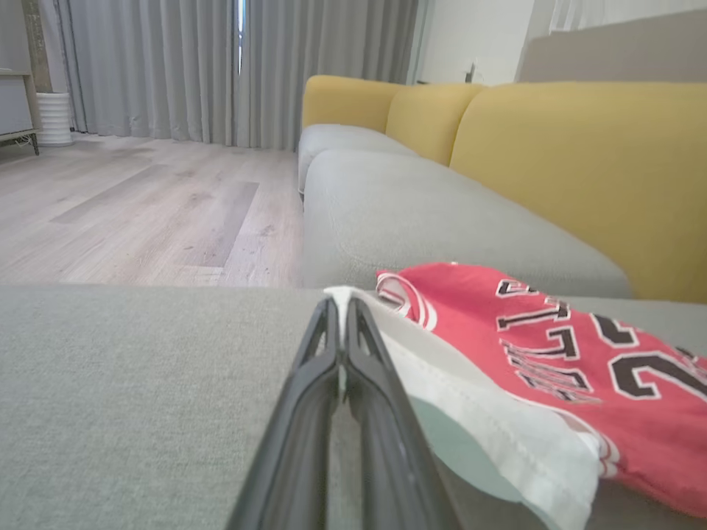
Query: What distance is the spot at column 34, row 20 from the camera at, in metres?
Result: 2.25
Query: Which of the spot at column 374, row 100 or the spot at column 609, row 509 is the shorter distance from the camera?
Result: spot at column 609, row 509
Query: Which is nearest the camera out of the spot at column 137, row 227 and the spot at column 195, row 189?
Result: spot at column 137, row 227
